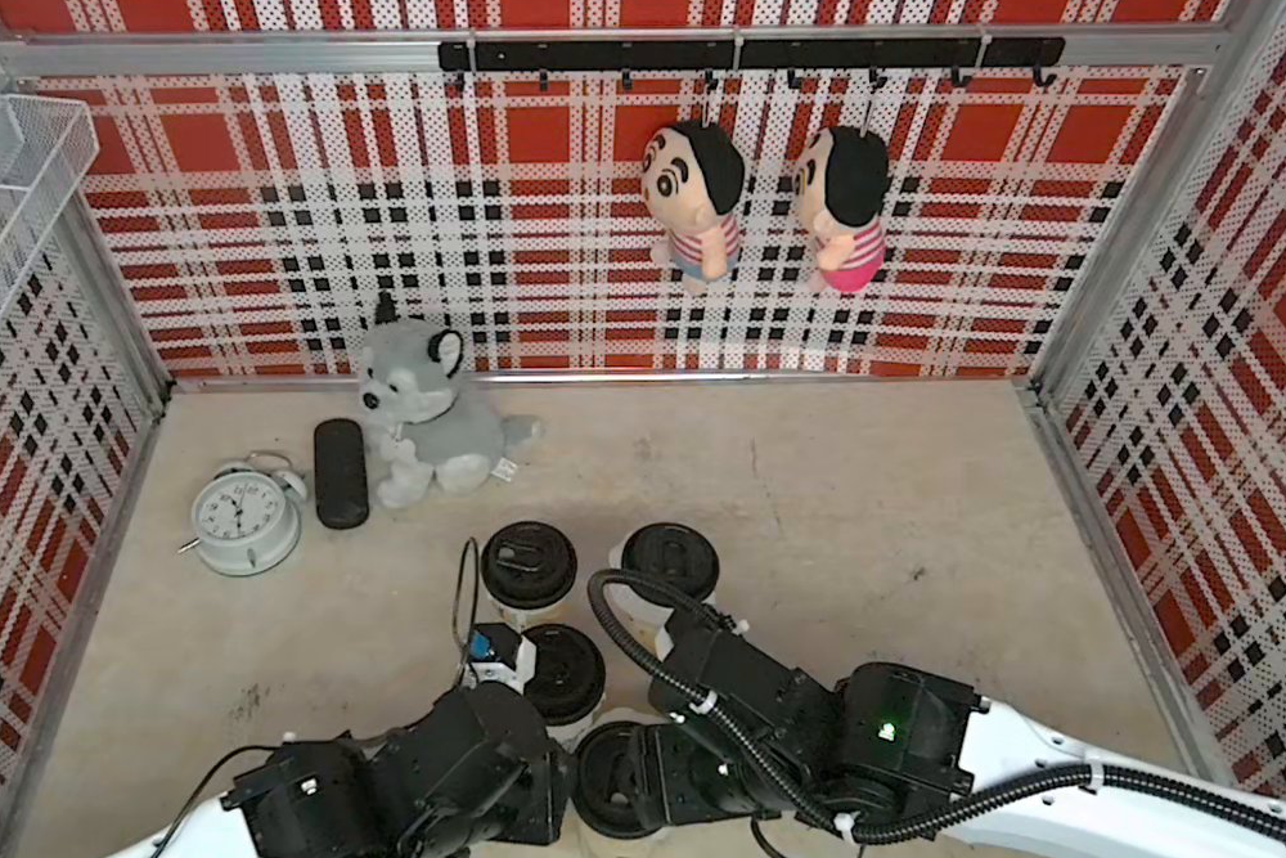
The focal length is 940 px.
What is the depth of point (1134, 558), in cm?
111.2
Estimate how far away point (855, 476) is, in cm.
114.0
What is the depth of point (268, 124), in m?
0.99
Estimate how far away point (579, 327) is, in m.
1.25
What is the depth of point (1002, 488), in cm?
113.1
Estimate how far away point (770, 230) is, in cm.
112.4
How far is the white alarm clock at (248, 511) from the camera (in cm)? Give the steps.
Edge pixels: (197, 493), (300, 529)
True size ≈ 12.5 cm
Apparent size = √((300 − 197)² + (529 − 493)²) = 109 px
Depth = focal length × true size / apparent size = 940 × 12.5 / 109 = 107.8 cm
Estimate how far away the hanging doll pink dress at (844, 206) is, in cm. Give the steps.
Edge pixels: (844, 125), (844, 288)
True size ≈ 16.6 cm
Apparent size = 288 − 125 = 163 px
Depth = focal length × true size / apparent size = 940 × 16.6 / 163 = 95.7 cm
